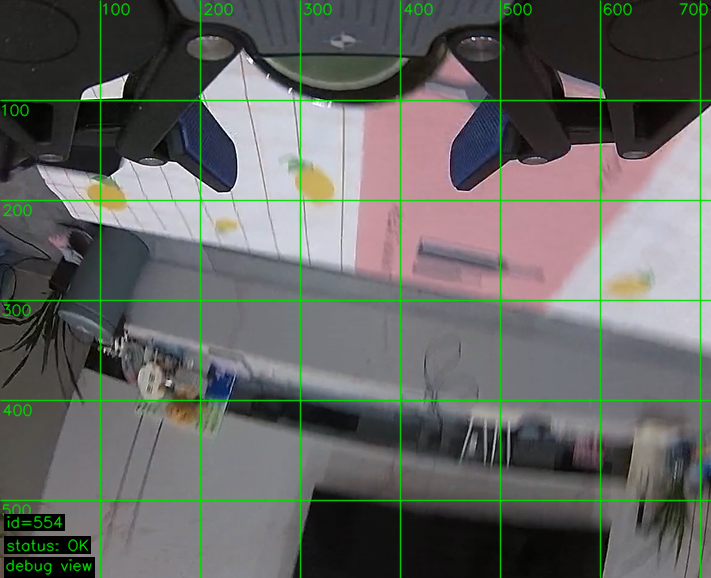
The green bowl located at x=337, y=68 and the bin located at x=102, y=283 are 1.59m apart.
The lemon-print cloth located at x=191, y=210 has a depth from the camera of 0.64m.
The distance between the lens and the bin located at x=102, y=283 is 1.53m.
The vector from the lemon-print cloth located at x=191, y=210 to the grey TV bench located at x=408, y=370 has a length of 1.14m.
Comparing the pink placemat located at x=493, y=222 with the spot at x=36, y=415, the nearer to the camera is the pink placemat located at x=493, y=222.
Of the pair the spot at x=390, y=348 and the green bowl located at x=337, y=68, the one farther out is the spot at x=390, y=348.
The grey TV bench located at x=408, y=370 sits 1.62m from the camera.
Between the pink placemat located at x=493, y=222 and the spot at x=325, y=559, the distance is 1.42m.
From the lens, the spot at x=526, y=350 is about 1.64m away.
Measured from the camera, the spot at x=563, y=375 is 1.60m away.
